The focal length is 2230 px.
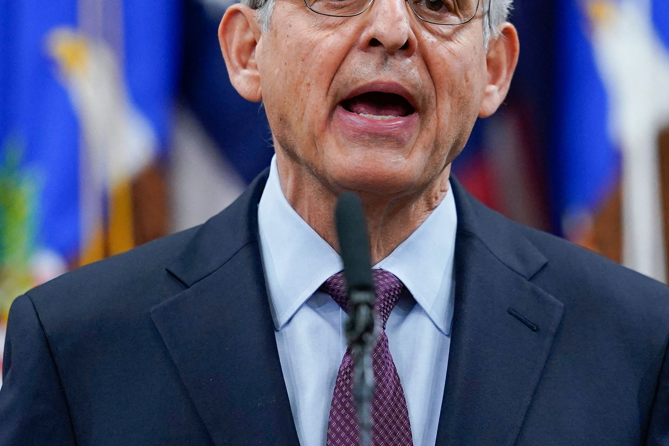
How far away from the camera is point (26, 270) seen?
7.27 meters

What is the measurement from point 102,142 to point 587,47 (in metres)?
1.66

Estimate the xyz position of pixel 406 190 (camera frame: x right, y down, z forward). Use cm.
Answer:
(11, -5, 356)

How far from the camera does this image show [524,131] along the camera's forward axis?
7.81 metres

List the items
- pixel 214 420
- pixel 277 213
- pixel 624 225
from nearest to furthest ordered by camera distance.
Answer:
pixel 214 420 → pixel 277 213 → pixel 624 225

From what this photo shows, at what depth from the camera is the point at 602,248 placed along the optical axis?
24.4 ft

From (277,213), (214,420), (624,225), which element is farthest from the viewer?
(624,225)

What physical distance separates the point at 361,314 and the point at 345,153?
126 cm

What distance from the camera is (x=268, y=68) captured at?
377 centimetres

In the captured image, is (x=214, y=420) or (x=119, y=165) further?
(x=119, y=165)

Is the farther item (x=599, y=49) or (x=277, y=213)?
(x=599, y=49)

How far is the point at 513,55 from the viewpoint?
427 cm

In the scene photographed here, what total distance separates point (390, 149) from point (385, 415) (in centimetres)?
47

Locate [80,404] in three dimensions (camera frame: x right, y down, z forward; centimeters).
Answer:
(-38, 27, 335)

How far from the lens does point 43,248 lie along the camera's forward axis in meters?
7.34

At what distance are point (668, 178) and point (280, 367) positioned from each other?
4.30 metres

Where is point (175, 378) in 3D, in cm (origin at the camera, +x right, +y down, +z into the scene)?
(-24, 23, 334)

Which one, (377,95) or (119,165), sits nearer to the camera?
(377,95)

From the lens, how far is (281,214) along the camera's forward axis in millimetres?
3790

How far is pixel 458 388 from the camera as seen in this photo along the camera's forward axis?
3290 millimetres

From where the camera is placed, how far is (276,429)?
3183 mm

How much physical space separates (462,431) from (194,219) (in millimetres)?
4860

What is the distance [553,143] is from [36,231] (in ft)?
6.18
